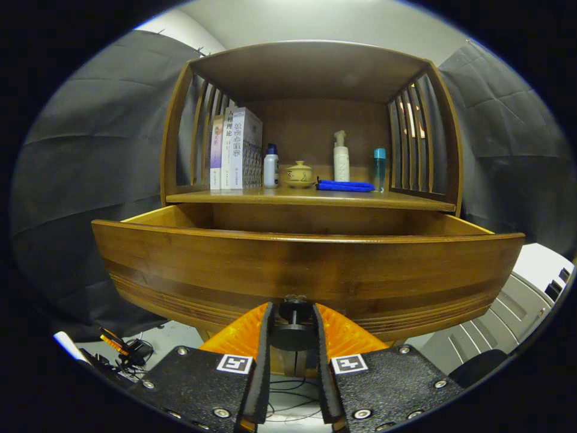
Operator: What's the camera depth reading for the surface at (342, 275)?
Robot: about 145mm
Operator: What's the camera depth reading for the surface at (360, 172)?
Robot: about 599mm
Operator: What's the camera depth reading for the surface at (155, 240)?
Robot: about 160mm
Operator: What's the camera depth reading for the surface at (198, 107)?
Robot: about 376mm
Operator: What's the camera depth reading for the surface at (249, 301)?
Robot: about 158mm
Operator: What's the camera depth reading for the surface at (211, 144)?
Robot: about 465mm
